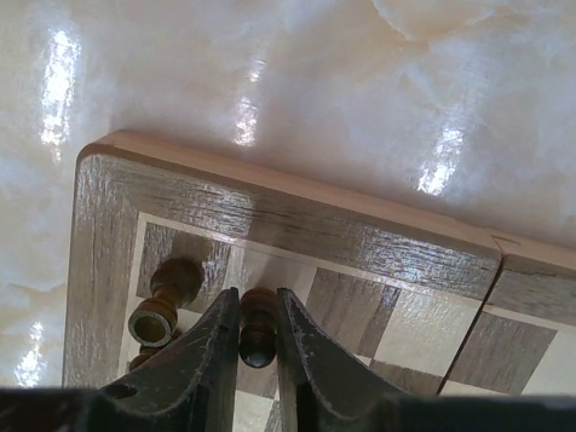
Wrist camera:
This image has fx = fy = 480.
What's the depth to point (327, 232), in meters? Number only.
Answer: 0.157
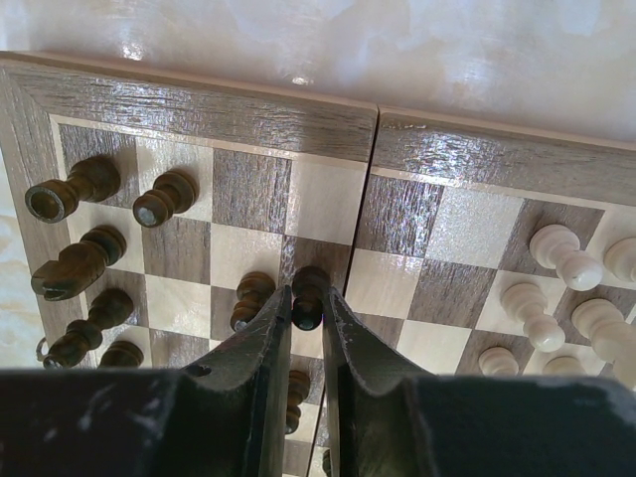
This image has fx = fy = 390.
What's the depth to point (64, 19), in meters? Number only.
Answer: 0.152
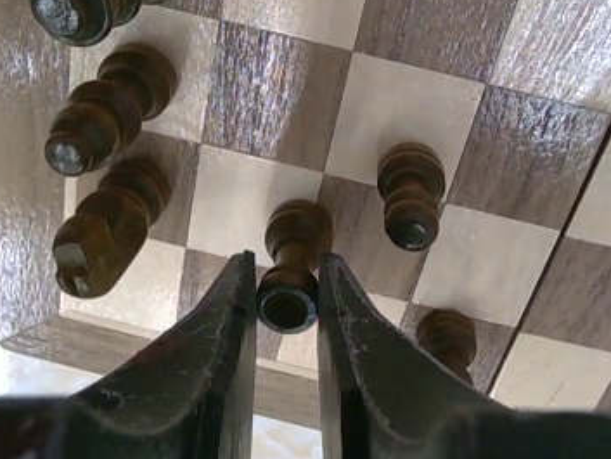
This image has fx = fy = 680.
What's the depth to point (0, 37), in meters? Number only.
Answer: 0.153
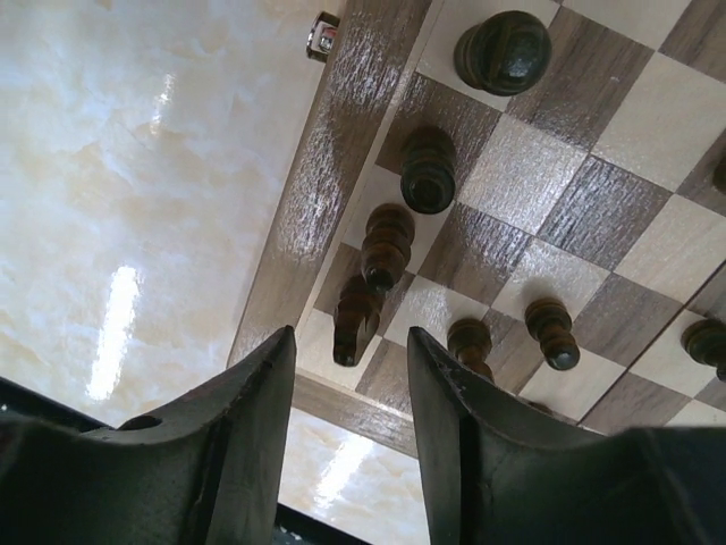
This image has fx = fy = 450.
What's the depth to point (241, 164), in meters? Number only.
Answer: 0.180
